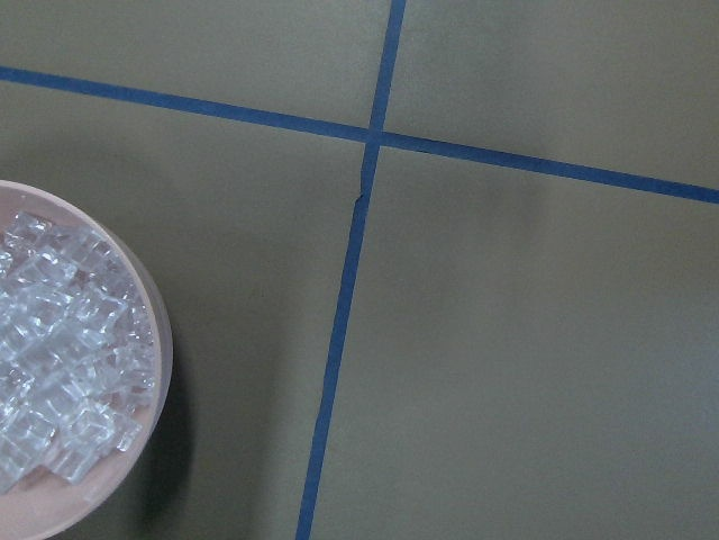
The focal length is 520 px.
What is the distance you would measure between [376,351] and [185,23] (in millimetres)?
273

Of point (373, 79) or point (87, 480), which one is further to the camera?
point (373, 79)

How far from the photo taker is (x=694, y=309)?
0.370 metres

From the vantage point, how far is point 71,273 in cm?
32.1

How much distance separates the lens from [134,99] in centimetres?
37.4

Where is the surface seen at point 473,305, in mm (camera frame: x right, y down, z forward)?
(81, 27, 371)

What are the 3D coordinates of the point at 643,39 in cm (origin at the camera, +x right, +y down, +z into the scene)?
(20.2, -16.3, 37.0)

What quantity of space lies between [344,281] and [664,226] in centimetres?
23.2

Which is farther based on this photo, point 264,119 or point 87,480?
point 264,119

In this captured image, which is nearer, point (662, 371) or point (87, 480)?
point (87, 480)

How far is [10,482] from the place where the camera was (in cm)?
31.8

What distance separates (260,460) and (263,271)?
135mm

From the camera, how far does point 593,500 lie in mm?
371

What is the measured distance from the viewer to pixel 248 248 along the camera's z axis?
373mm

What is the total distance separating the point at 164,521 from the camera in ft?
1.220

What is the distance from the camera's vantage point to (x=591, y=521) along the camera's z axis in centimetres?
37.1

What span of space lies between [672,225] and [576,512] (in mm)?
216

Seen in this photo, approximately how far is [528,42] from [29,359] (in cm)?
39.0

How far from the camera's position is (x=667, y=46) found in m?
0.370

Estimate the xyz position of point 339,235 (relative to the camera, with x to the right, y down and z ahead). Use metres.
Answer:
(-0.015, -0.023, 0.372)

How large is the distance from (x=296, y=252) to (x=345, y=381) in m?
0.099
